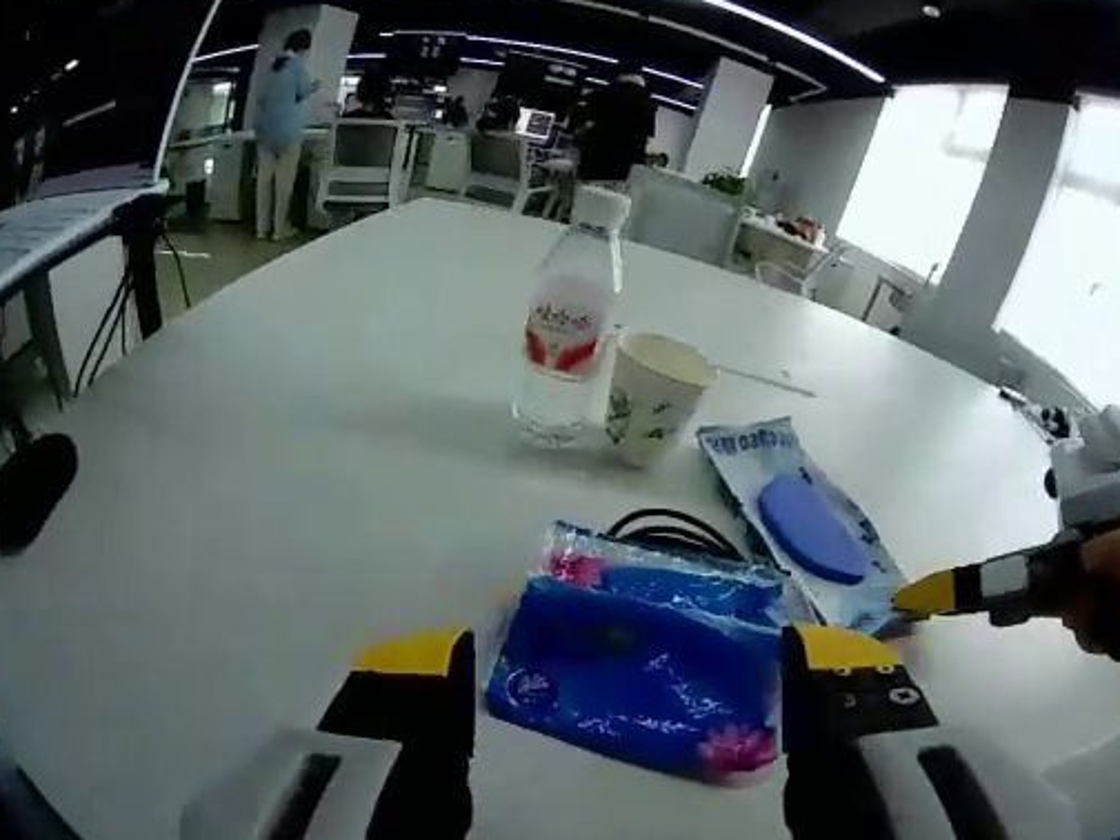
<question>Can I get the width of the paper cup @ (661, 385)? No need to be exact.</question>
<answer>6cm</answer>
